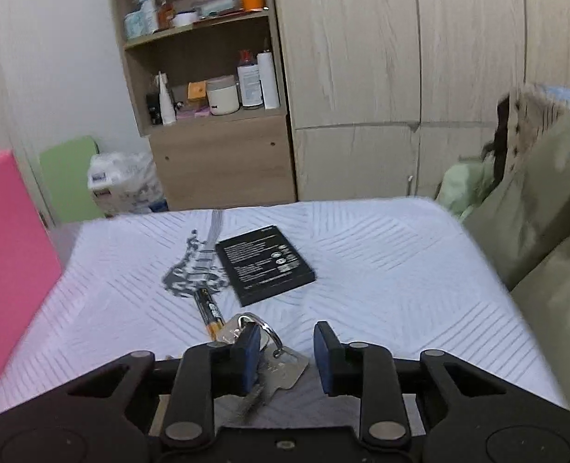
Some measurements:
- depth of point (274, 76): 1.007 meters
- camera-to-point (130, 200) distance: 1.319 meters
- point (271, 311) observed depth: 0.193 meters
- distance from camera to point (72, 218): 1.547 meters
